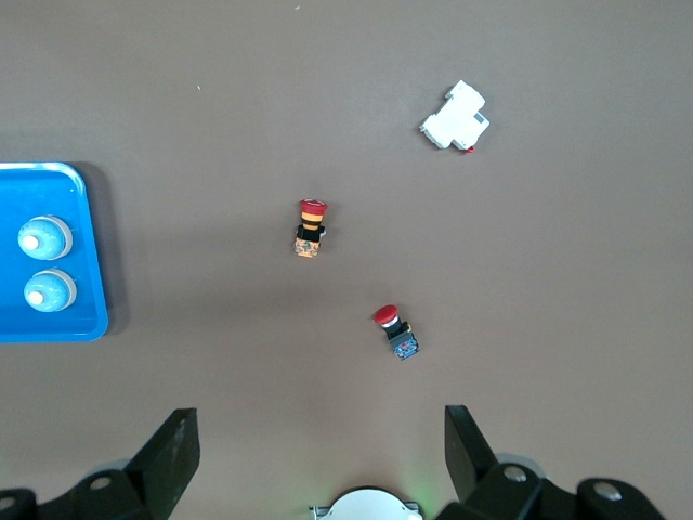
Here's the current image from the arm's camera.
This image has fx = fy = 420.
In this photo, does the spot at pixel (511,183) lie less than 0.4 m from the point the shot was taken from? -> no
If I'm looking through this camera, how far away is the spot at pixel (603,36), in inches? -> Its depth is about 21.4 in.
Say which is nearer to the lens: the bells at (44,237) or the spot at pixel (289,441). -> The bells at (44,237) is closest.
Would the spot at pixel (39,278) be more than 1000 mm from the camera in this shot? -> no
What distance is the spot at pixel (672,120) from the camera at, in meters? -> About 0.568 m from the camera.
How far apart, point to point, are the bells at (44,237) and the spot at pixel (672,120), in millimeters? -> About 881 mm.
